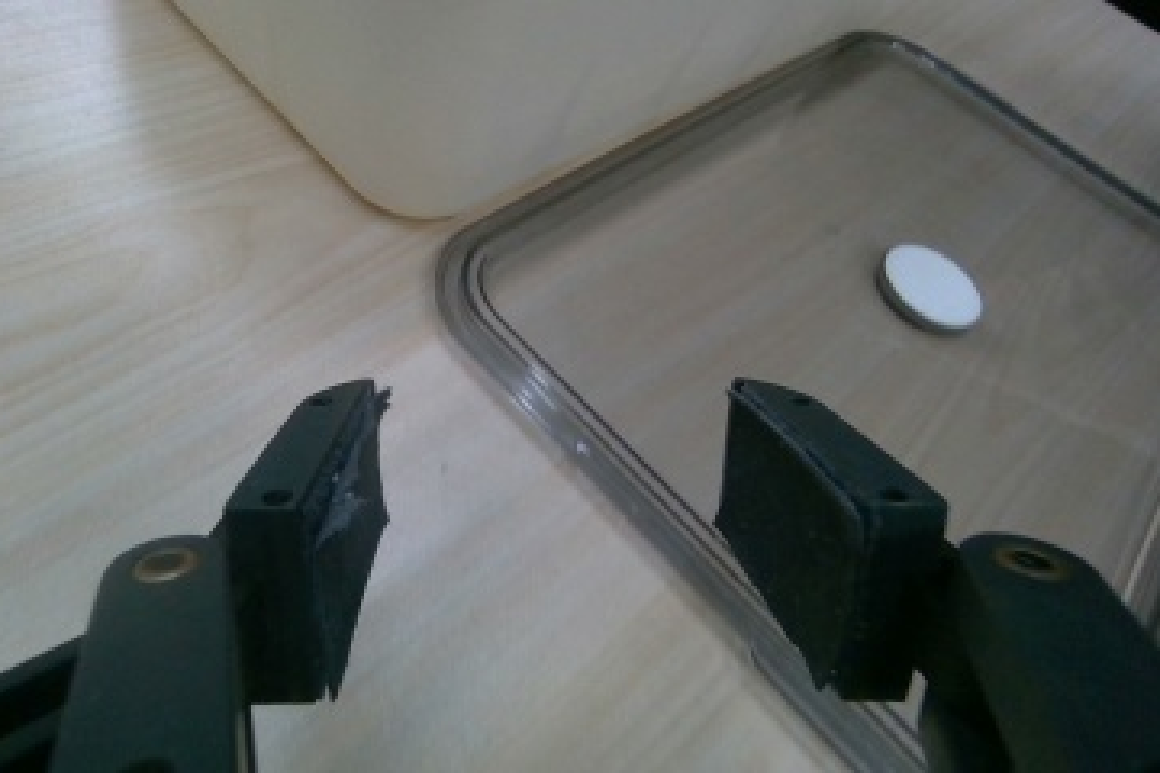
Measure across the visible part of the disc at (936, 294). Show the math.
Real size ≈ 3.7 cm
Endpoints: (881, 257), (977, 321)
Size in pixels = √((977 − 881)² + (321 − 257)²) = 115 px
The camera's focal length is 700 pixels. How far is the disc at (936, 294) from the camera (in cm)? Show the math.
Distance from the camera = focal length × real size ÷ size in pixels = 700 × 3.7 ÷ 115 = 22.5 cm
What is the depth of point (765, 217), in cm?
24.7
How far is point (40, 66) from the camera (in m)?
0.207
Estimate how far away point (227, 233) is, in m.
0.189
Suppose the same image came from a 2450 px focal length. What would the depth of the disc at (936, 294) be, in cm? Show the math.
Distance from the camera = focal length × real size ÷ size in pixels = 2450 × 3.7 ÷ 115 = 78.8 cm
